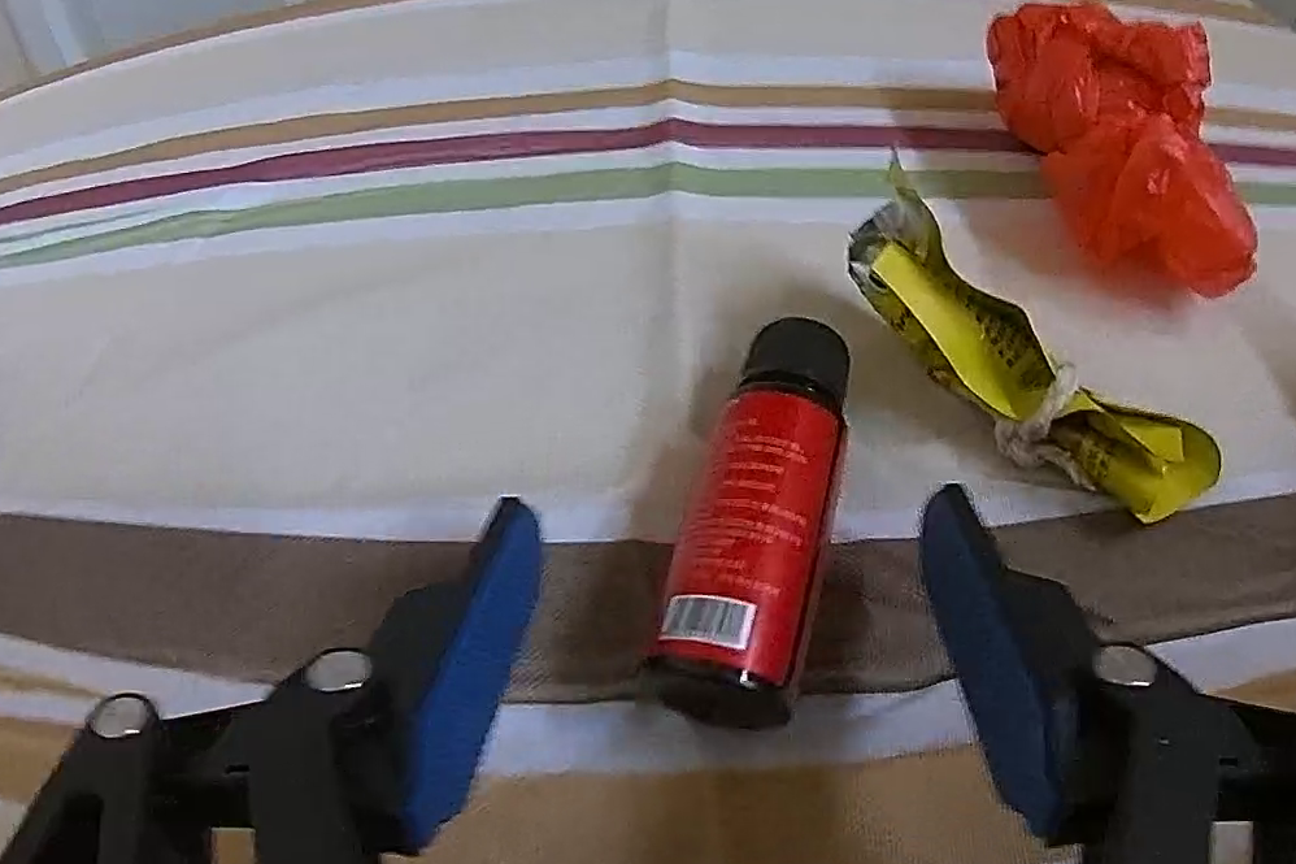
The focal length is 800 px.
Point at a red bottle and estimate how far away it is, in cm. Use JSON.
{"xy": [743, 576], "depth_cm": 10.8}
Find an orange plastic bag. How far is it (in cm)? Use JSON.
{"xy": [1104, 95], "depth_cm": 17.2}
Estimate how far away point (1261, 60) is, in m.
0.262
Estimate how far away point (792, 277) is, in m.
0.177
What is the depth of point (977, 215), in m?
0.192
